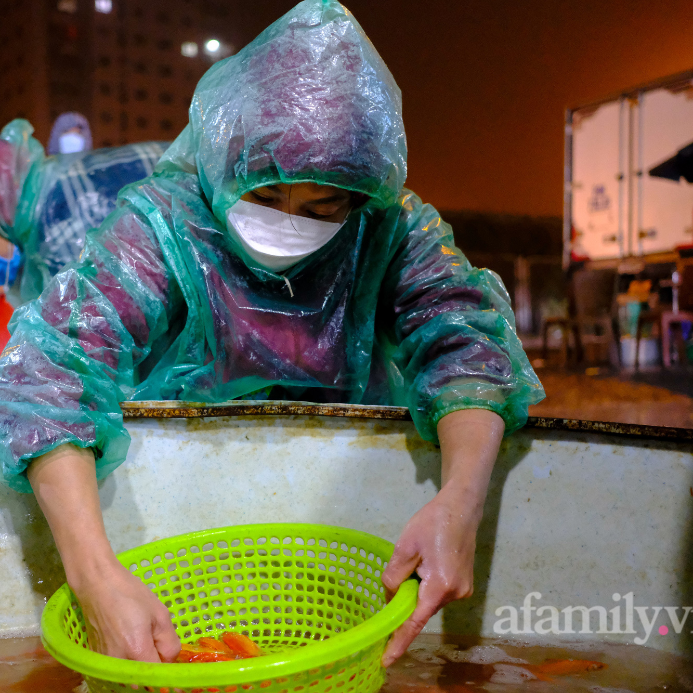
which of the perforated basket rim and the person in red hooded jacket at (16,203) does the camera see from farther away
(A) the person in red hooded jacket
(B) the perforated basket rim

(A)

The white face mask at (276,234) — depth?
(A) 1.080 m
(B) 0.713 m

(A)

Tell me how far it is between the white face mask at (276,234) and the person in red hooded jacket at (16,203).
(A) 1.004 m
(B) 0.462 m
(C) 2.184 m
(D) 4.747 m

(A)

